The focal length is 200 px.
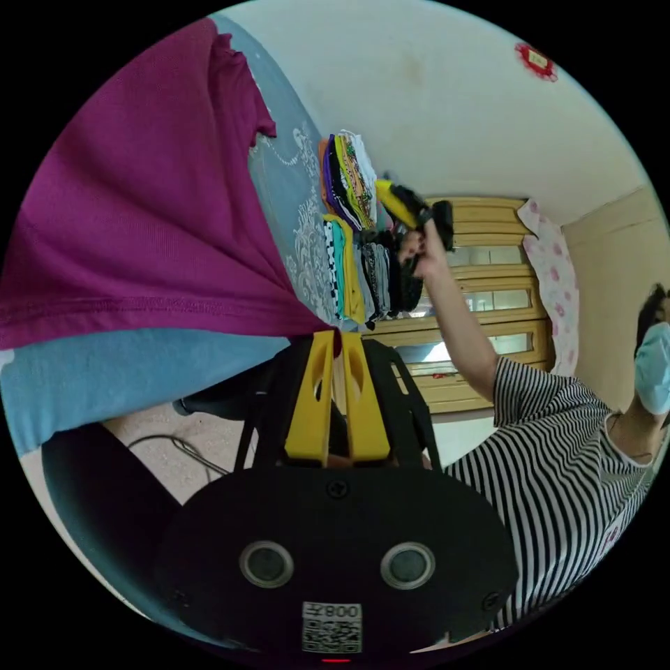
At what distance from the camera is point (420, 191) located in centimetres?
212.9

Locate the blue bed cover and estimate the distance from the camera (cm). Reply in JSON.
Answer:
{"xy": [287, 189], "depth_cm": 69.3}

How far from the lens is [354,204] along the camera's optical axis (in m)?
1.163

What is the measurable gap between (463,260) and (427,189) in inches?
44.49

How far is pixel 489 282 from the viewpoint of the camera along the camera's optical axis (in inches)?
89.82

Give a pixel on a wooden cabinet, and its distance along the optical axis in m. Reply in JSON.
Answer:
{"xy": [489, 278], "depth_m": 2.269}

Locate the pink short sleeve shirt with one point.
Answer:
(139, 209)

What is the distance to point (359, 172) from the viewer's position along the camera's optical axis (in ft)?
3.399

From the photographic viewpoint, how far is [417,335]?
2.802 metres

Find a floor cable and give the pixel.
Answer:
(197, 458)

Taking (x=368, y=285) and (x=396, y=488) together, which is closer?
(x=396, y=488)

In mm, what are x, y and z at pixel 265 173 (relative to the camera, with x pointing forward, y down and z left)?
(540, -623, 270)

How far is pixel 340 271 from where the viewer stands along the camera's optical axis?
3.806 ft

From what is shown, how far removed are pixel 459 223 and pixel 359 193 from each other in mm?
2044

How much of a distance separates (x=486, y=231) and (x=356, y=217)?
7.245 feet

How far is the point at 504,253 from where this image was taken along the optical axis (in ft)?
6.855

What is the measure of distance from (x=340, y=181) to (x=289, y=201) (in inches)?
24.78

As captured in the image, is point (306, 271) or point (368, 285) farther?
point (368, 285)

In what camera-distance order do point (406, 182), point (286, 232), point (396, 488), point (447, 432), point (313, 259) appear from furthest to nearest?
point (447, 432) → point (406, 182) → point (313, 259) → point (286, 232) → point (396, 488)

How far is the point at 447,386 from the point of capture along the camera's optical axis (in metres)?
2.777

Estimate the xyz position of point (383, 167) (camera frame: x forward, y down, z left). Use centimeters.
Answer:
(167.0, -197.7, -51.4)
